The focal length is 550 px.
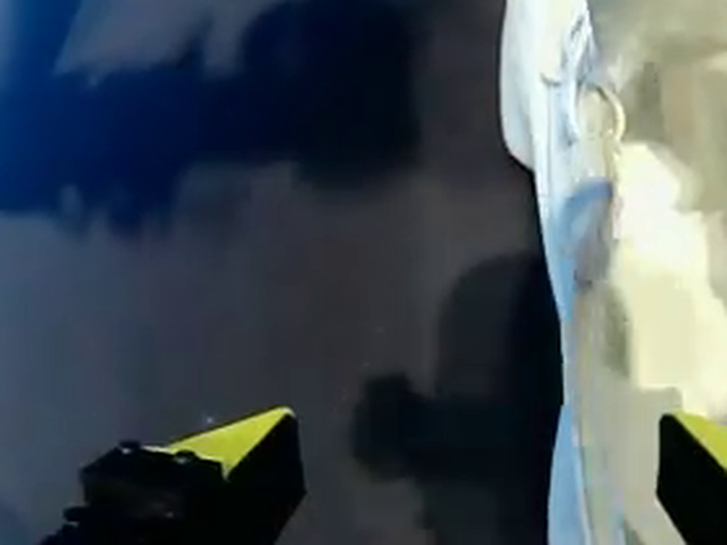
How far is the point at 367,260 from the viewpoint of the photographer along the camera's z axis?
0.777 ft

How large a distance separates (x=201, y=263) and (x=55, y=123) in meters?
0.185

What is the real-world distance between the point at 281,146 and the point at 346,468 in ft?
0.497

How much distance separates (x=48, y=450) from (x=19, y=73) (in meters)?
0.292

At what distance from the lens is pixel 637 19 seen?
0.091 m

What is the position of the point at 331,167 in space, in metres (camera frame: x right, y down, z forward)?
(-0.015, -0.047, 0.248)

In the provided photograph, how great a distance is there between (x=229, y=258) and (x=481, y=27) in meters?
0.162

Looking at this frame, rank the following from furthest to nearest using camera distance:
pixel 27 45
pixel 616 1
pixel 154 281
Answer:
pixel 27 45, pixel 154 281, pixel 616 1

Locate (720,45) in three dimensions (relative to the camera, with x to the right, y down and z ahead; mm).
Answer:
(78, -50, 96)

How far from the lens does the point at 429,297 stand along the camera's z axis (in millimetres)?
225

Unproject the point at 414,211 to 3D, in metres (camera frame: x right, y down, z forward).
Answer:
(0.021, -0.026, 0.231)

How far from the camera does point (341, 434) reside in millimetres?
233

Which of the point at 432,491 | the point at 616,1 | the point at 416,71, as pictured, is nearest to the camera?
the point at 616,1

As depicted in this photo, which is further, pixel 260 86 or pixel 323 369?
pixel 260 86

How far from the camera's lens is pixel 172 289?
0.277 meters

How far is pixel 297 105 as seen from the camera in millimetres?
260

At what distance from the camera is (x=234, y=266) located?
263 mm

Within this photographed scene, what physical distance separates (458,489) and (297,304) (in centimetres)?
10.6

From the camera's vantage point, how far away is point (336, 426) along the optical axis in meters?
0.235

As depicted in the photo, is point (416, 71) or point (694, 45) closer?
point (694, 45)

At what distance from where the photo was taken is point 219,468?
8.2 centimetres

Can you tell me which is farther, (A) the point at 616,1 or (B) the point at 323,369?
(B) the point at 323,369

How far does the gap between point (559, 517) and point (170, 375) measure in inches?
7.78
